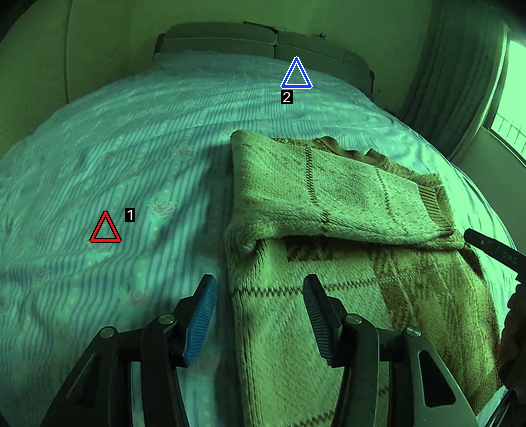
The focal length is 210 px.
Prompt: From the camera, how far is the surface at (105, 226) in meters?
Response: 0.146m

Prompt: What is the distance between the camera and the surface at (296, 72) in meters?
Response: 1.097m

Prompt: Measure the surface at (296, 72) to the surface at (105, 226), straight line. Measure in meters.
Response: 1.350m

